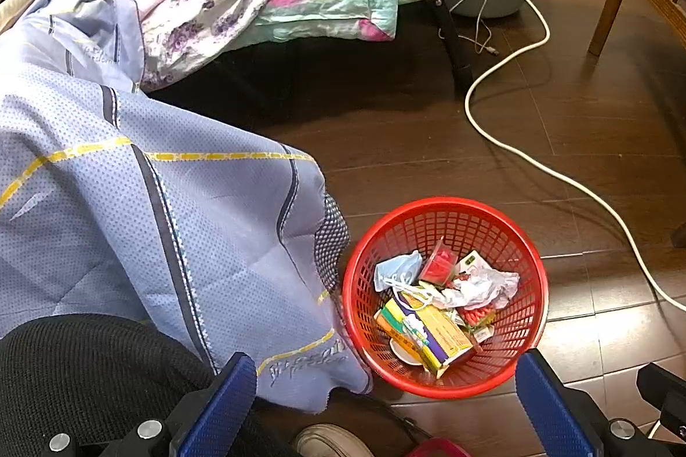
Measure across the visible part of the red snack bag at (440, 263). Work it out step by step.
True size ~ 4.9 cm
Opposite edges: (432, 283), (447, 246)
Size in the image = sqrt((447 - 432)**2 + (283 - 246)**2) = 40 px
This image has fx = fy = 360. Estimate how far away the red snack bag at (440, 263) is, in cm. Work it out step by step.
Depth = focal length * true size / size in the image = 360 * 4.9 / 40 = 44.1 cm
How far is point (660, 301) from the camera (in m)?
0.487
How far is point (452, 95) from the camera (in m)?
0.656
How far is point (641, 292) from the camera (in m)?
0.496
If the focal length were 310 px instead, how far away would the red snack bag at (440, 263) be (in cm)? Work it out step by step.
Depth = focal length * true size / size in the image = 310 * 4.9 / 40 = 38.0 cm
